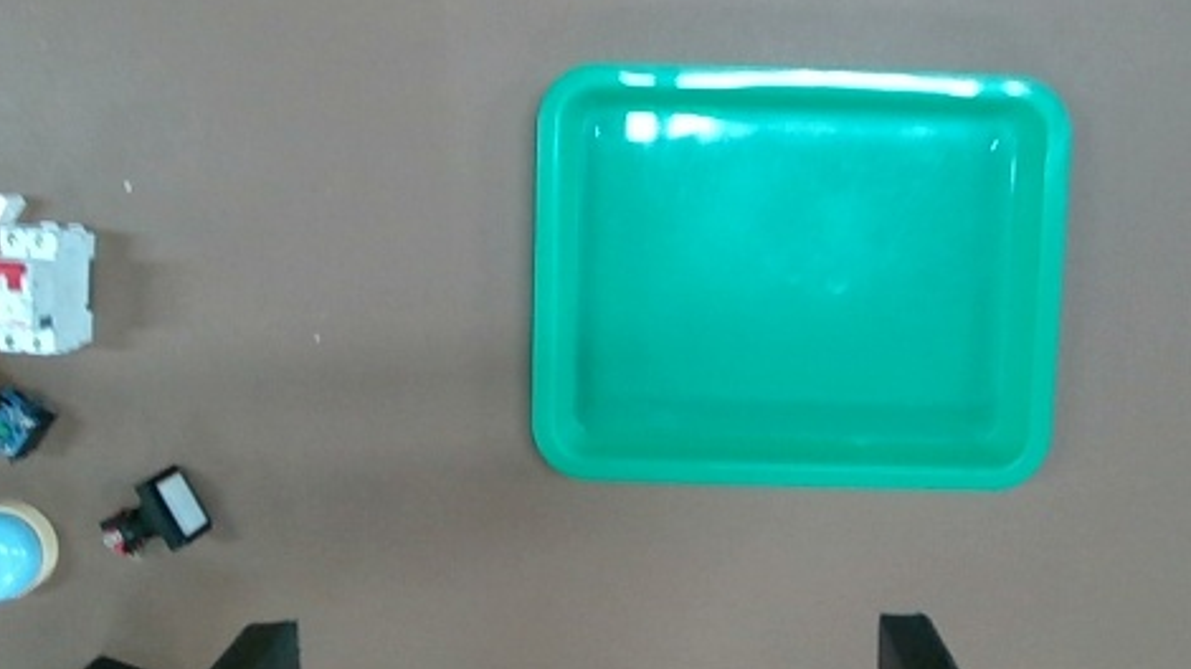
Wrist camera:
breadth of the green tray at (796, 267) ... 33 cm
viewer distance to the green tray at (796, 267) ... 64 cm
